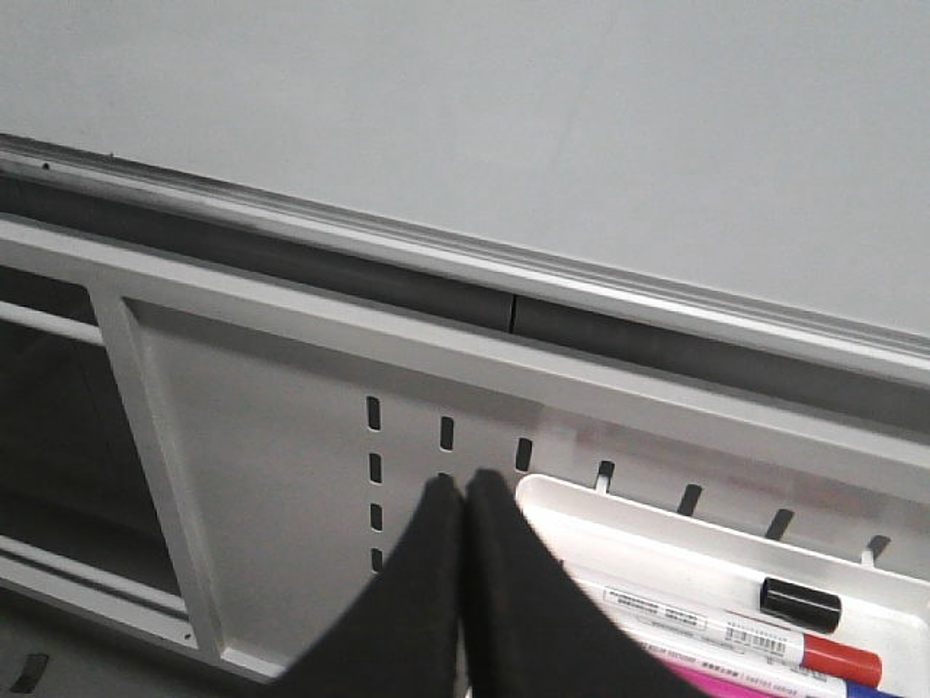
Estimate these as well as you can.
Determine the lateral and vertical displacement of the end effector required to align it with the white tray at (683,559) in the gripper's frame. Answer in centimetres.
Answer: right: 10; down: 15
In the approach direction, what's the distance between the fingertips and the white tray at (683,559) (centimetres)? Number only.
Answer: 18
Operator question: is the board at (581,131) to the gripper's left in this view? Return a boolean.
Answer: False
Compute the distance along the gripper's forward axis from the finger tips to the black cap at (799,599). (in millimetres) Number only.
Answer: 158
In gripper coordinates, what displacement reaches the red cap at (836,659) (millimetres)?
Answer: right: 154; down: 162; forward: 133
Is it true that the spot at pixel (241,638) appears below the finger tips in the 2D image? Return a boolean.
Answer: True
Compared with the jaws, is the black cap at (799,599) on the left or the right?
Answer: right
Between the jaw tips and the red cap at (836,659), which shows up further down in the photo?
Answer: The red cap at (836,659)
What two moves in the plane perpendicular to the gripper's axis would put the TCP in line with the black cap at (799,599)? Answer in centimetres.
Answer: right: 15; down: 15
